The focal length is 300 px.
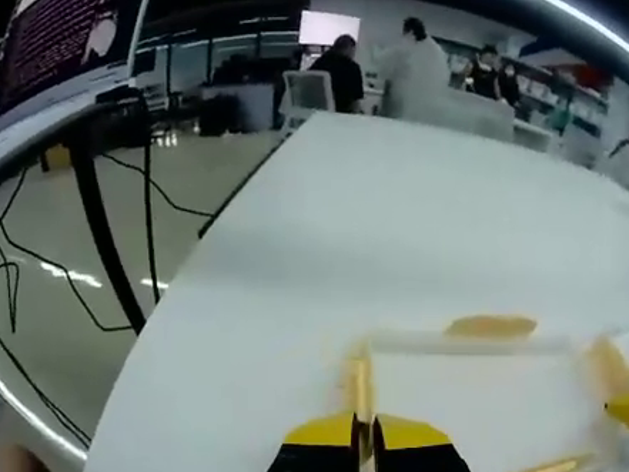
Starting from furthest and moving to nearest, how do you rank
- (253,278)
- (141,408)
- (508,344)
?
(253,278) → (508,344) → (141,408)

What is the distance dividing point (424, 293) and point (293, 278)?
10.6 centimetres

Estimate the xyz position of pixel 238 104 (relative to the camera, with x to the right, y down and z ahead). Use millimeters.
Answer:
(-927, -1548, 3278)

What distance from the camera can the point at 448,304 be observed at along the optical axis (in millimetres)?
212

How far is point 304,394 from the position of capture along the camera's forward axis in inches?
6.07

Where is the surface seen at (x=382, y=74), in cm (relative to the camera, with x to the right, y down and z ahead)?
(42.6, -113.4, 186.2)

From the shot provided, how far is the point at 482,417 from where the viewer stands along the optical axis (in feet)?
0.42

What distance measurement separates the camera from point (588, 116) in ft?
9.22

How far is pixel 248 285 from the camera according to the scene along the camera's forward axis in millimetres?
236

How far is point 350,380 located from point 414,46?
2.06 meters

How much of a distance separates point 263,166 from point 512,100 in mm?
3722

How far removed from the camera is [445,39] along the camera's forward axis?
9.872ft

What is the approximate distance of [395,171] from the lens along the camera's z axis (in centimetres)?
47.3

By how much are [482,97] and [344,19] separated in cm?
177.6

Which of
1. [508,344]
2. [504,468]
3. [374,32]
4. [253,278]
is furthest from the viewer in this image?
[374,32]

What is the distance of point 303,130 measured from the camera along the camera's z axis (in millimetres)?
750

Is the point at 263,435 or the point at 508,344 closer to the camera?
the point at 263,435

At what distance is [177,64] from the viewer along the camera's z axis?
3.48 meters

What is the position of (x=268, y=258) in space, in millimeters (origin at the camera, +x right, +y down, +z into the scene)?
(-41, 20, 267)

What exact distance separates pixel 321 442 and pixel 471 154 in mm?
730

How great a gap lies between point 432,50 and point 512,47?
2.54 meters

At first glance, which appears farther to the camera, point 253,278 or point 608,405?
point 253,278

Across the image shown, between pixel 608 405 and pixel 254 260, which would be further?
pixel 254 260
